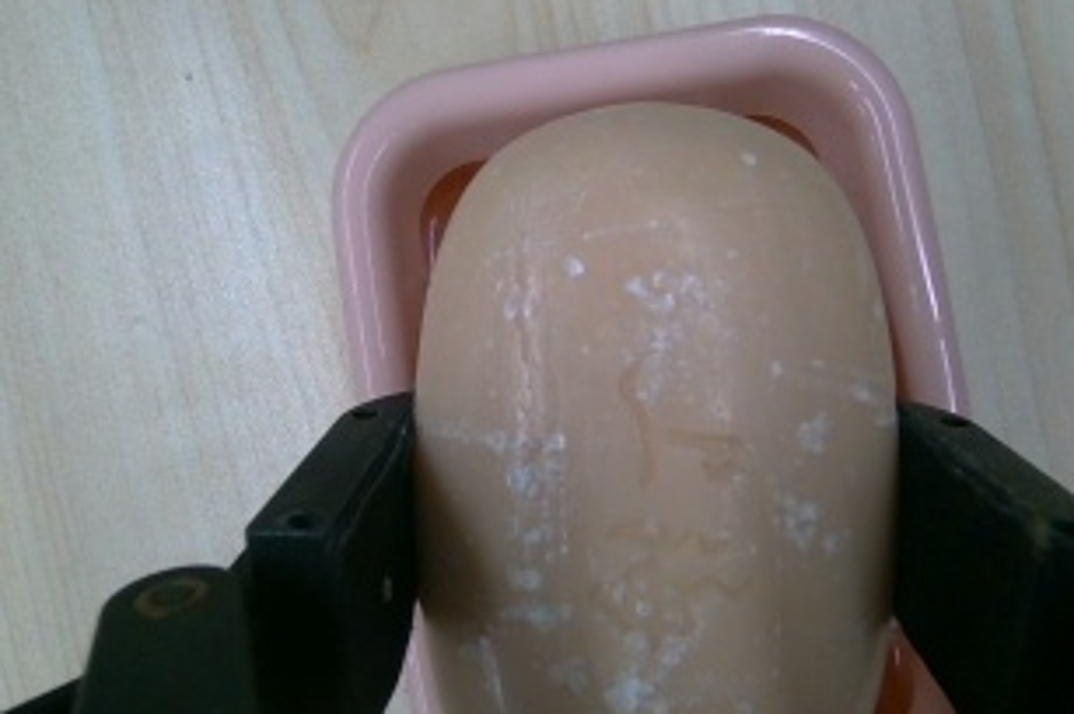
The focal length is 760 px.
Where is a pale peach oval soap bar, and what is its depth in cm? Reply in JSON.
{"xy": [652, 474], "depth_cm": 6.9}
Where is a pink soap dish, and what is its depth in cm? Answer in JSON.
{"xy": [781, 71], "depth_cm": 10.9}
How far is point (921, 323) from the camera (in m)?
0.11
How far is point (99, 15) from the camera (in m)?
0.14
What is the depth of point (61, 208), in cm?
14.2
